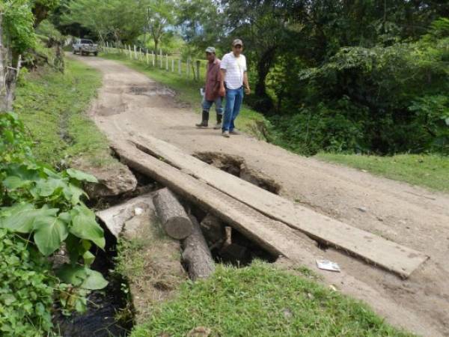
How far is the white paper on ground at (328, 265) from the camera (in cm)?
370.3
